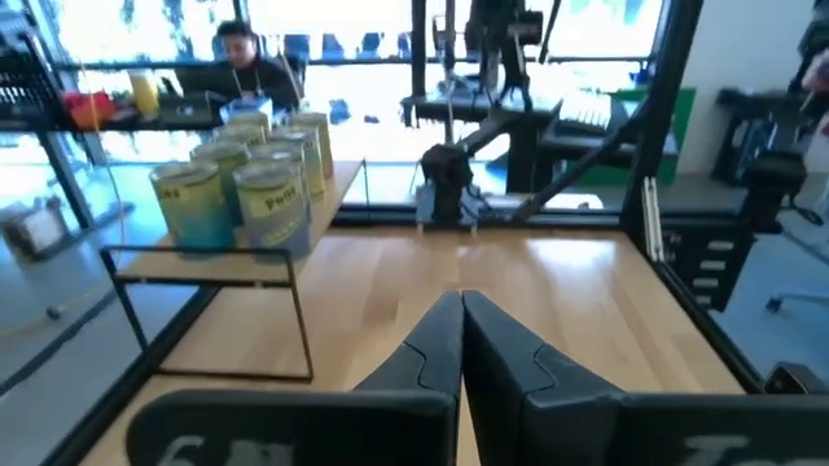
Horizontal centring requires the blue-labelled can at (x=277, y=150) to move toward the right.
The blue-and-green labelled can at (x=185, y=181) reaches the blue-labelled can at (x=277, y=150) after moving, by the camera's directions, 3 inches to the right, 2 inches up and 3 inches forward.
